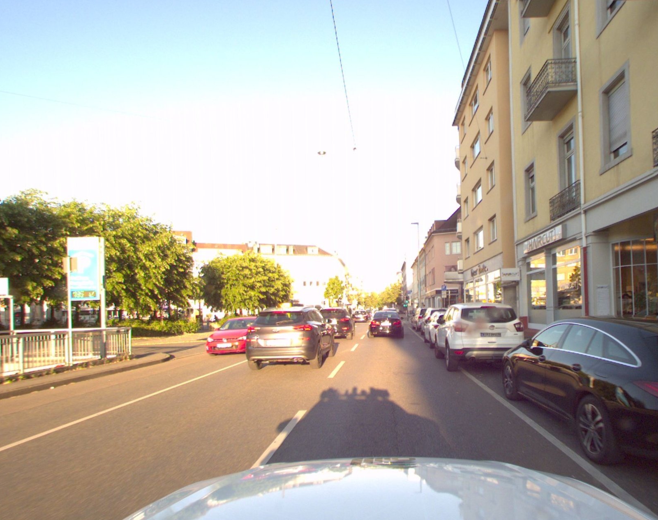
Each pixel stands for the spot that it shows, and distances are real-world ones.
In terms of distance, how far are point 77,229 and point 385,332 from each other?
16.8 m

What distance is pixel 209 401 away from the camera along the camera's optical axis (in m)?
6.89

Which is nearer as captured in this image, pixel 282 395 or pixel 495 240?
pixel 282 395

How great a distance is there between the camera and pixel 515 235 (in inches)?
746

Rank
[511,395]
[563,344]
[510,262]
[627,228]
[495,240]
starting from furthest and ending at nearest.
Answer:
[495,240] > [510,262] > [627,228] > [511,395] > [563,344]

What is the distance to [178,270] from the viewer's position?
27875mm

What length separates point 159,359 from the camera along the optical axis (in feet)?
48.3

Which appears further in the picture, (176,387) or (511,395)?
(176,387)

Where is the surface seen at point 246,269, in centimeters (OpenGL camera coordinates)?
(-697, -100, -3635)

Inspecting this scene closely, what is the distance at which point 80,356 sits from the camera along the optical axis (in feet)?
40.1

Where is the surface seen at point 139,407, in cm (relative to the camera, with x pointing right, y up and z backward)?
(-307, -243, -679)

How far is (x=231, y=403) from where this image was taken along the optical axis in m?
6.74

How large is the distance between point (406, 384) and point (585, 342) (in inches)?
166

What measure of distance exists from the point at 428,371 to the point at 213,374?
5448mm

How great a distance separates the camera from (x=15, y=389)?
9219 millimetres

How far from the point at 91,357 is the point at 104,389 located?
6276mm

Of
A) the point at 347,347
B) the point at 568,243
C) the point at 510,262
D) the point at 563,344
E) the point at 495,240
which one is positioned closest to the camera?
the point at 563,344

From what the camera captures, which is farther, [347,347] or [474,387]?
[347,347]

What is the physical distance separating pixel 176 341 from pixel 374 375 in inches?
677

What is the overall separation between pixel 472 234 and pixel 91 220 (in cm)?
2409

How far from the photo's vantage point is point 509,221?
21.3 m

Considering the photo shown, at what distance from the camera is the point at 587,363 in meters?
3.73

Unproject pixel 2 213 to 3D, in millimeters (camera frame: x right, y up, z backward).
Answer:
(-14311, 1886, -20058)
